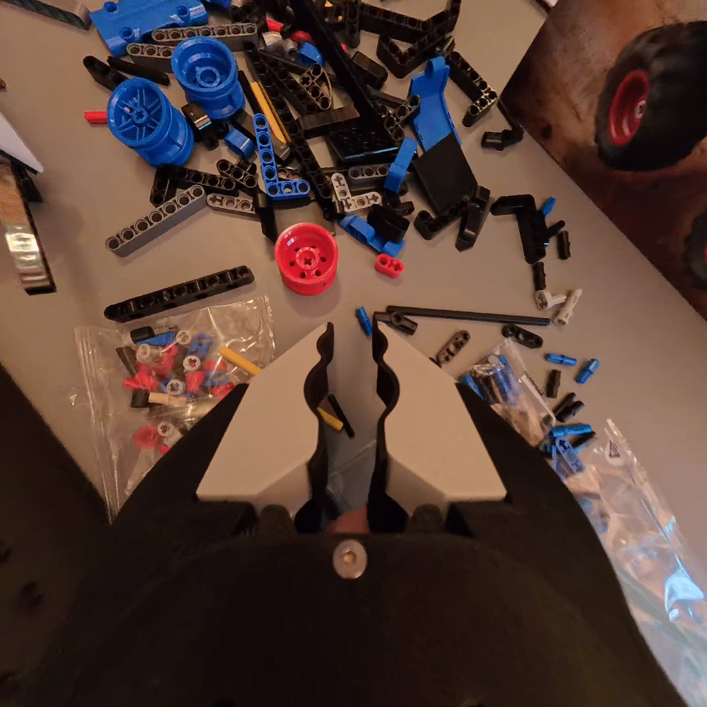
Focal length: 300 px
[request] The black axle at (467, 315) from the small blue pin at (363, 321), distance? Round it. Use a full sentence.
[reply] The vector from the black axle at (467, 315) to the small blue pin at (363, 321) has a length of 0.06 metres.
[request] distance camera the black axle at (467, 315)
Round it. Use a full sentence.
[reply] The black axle at (467, 315) is at a depth of 0.17 metres.
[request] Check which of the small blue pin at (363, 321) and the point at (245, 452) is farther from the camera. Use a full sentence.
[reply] Between the small blue pin at (363, 321) and the point at (245, 452), the greater distance from the camera belongs to the small blue pin at (363, 321).
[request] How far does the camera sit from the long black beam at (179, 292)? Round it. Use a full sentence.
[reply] From where the picture was taken, the long black beam at (179, 292) is about 0.15 metres away.
